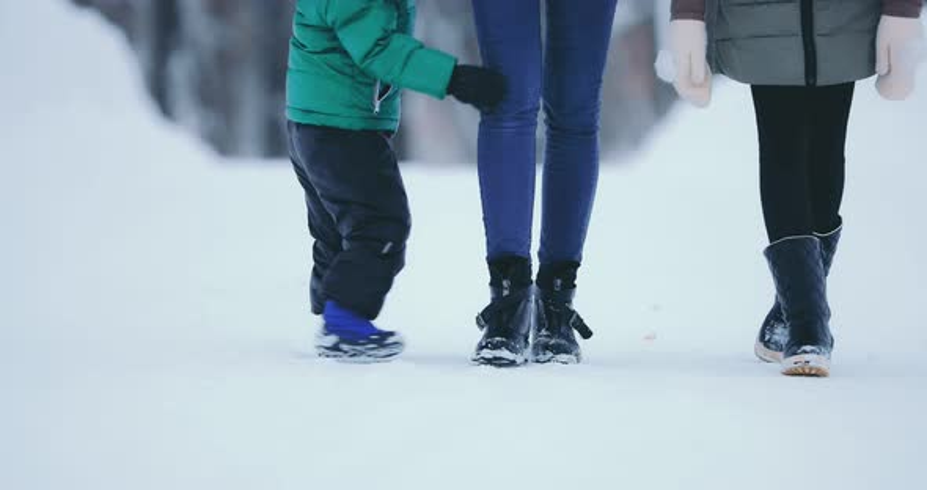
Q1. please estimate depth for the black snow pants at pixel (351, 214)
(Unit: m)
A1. 3.640

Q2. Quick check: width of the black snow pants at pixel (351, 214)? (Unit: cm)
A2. 21.6

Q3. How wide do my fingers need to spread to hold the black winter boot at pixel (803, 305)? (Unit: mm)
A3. 97

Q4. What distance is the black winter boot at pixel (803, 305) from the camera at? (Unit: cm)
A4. 351.0

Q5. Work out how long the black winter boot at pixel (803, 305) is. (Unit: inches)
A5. 11.5

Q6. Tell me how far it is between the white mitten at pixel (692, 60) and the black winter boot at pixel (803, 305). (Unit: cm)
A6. 57.2

